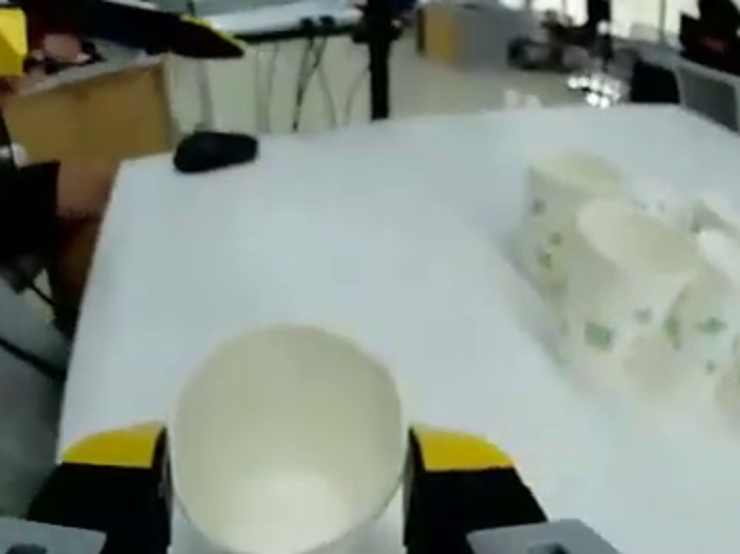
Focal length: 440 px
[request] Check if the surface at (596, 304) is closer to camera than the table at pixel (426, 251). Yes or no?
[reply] Yes.
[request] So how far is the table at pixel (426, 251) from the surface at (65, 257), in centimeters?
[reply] 76.3 cm.
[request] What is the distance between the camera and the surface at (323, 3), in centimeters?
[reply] 51.1 cm.
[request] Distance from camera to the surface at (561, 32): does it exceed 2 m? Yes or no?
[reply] Yes.
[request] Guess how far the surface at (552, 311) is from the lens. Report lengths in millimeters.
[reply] 274 mm.
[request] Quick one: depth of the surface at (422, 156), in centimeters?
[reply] 48.0 cm.
